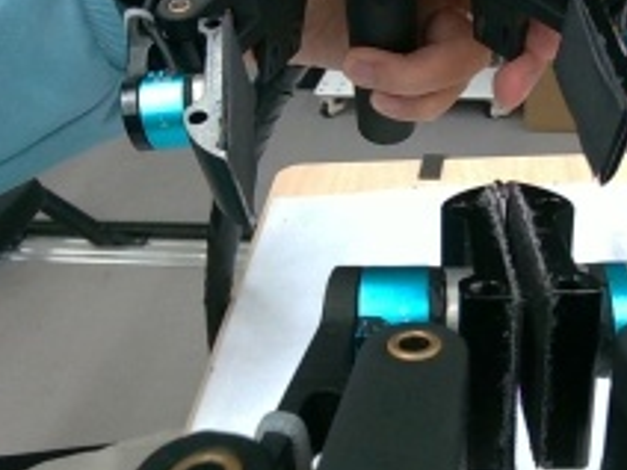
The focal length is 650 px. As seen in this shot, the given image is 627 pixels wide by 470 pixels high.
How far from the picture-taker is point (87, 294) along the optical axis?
188.7cm

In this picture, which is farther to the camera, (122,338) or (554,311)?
(122,338)

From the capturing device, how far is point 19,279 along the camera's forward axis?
2002 millimetres

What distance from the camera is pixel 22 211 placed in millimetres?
554

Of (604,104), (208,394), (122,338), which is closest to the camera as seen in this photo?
(604,104)

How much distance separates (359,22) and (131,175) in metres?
2.309

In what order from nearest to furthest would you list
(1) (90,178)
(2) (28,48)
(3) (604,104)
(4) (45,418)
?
(3) (604,104) → (2) (28,48) → (4) (45,418) → (1) (90,178)

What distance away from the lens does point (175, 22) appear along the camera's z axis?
14.4cm

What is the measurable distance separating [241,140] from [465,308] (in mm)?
71

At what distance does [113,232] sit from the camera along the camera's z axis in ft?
6.954

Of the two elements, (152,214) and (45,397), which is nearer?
(45,397)

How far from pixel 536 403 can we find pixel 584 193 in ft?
1.581

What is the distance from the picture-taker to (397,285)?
0.093m

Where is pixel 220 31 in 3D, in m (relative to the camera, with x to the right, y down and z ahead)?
(-0.019, -0.044, 0.144)

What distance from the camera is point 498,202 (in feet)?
0.344

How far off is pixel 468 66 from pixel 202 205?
6.633 feet

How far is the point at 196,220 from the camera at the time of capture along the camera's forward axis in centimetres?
212.5

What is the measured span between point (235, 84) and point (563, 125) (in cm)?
211.6

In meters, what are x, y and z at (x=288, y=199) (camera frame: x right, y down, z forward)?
(-0.020, -0.032, 0.596)

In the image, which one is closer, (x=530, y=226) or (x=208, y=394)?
(x=530, y=226)

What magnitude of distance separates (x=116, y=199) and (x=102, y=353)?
2.519 feet

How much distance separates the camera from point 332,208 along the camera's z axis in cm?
56.9

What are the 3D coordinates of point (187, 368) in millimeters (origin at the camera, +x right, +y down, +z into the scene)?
(-281, 309, 1582)
